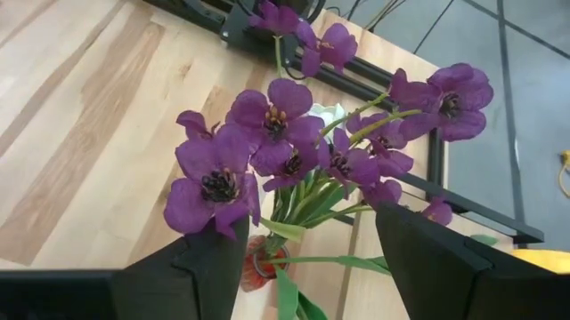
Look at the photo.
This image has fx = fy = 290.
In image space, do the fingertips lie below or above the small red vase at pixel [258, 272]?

In the shot, the fingertips are above the small red vase at pixel [258, 272].

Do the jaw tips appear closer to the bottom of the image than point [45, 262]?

No.

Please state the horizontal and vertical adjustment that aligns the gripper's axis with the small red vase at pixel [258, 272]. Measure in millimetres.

You'd move 40 mm left and 160 mm down.

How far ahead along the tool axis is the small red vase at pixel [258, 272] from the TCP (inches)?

5.8 in from the fingertips.

